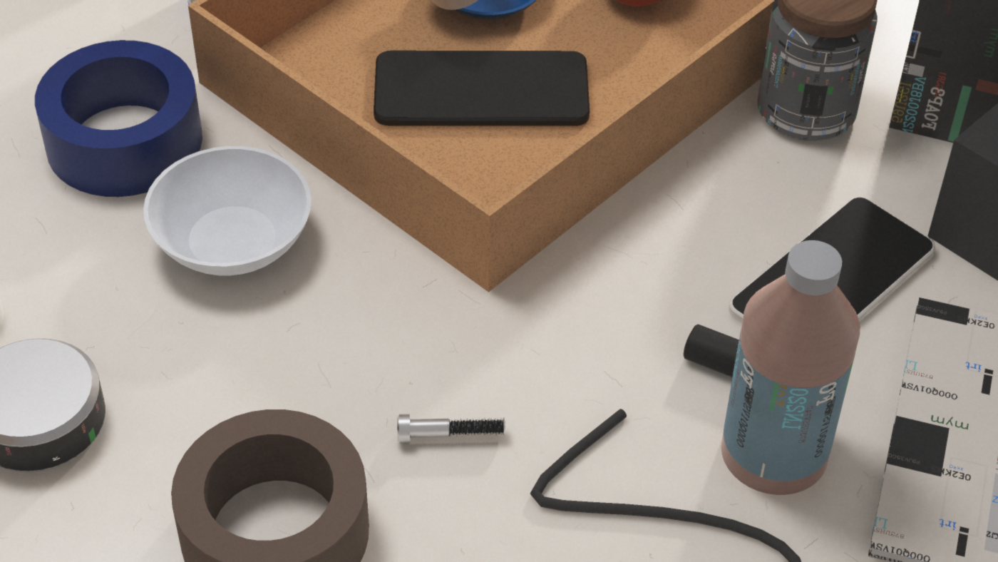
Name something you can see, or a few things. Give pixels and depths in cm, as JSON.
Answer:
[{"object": "bolt", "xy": [445, 427], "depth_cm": 115.5}]

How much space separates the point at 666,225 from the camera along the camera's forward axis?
4.240 ft

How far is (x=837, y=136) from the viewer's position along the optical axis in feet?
4.444

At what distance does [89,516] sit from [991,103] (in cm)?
68.6

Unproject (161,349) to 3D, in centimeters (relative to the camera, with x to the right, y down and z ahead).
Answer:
(-22.2, 4.5, 121.2)

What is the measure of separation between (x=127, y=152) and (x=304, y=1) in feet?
0.719

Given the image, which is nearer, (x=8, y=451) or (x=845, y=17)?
(x=8, y=451)

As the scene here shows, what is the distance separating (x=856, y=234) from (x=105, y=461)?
1.740ft

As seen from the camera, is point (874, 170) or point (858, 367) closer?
point (858, 367)

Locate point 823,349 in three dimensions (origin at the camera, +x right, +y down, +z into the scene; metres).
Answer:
(0.184, 0.039, 1.046)

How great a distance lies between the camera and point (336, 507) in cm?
107.3

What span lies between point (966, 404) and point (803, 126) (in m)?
0.258

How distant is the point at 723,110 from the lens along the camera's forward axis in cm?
137.1

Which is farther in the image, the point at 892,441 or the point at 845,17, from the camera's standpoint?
the point at 845,17

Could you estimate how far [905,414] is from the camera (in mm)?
1173

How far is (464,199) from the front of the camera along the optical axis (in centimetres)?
120.4

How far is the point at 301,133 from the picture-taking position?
1313 mm

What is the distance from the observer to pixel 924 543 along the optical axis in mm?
1108
